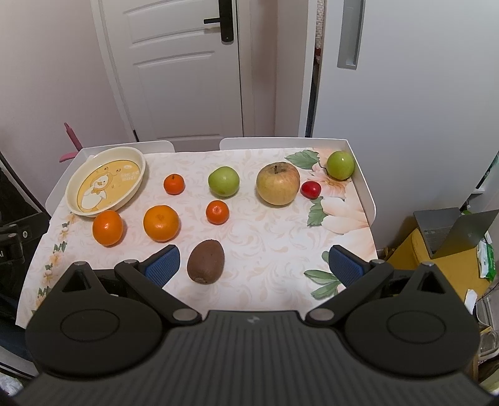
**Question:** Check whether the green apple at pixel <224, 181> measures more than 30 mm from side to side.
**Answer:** yes

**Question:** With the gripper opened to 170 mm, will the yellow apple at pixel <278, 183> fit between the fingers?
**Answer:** yes

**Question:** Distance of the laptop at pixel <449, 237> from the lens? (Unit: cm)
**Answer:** 52.2 cm

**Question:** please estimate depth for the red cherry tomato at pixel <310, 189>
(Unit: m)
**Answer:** 0.394 m

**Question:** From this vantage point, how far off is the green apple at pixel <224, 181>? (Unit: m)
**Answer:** 0.383 m

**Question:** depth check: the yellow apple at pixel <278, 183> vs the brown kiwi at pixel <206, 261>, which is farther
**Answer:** the yellow apple

